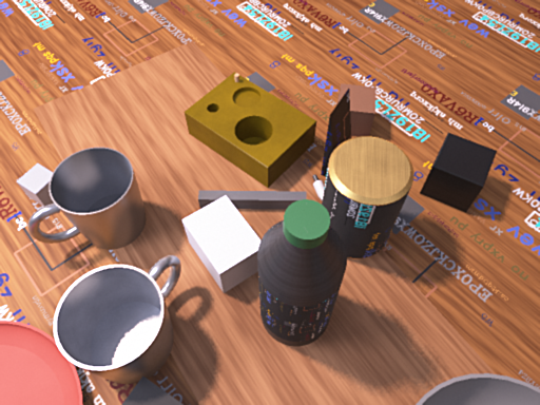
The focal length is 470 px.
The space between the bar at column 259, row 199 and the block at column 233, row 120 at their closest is 0.6 inches.
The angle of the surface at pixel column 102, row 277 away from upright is 3 deg.
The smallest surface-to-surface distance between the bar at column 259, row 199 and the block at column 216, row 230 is 0.5 inches.
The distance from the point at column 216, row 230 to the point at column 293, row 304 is 5.2 inches.
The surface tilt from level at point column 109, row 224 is 87 deg.
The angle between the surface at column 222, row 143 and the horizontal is 89 deg.
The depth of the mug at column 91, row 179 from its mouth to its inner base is 2.9 inches.
